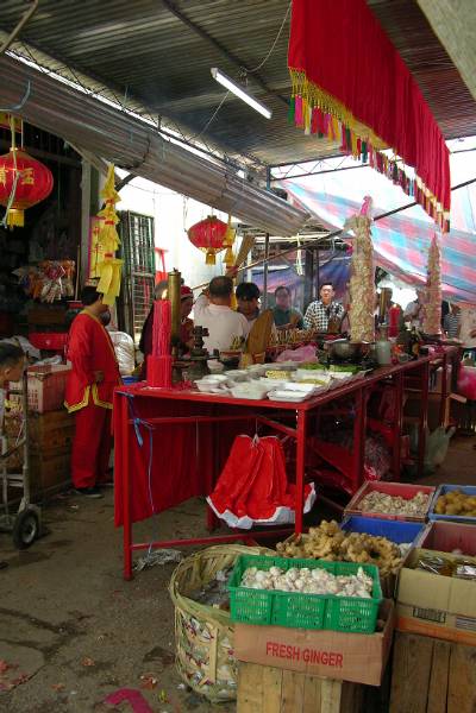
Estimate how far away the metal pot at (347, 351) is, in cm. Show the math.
Opposite edges: (325, 349), (369, 351)
Actual size: about 32.7 cm
Size in pixels = sqrt((369 - 325)^2 + (351 - 349)^2) = 44 px
Focal length: about 600 px
Depth = focal length * actual size / size in pixels = 600 * 32.7 / 44 = 445.9 cm
